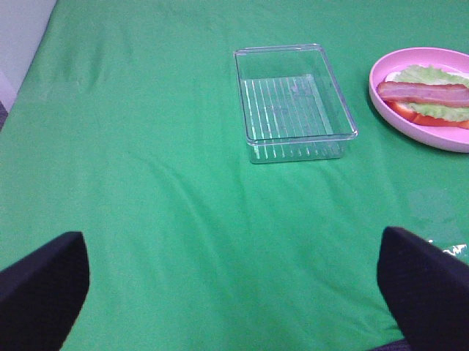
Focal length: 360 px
<question>What's the spacing between the jaw tips and the round pink plate at (447,138) (cm)?</question>
<answer>~42.3cm.</answer>
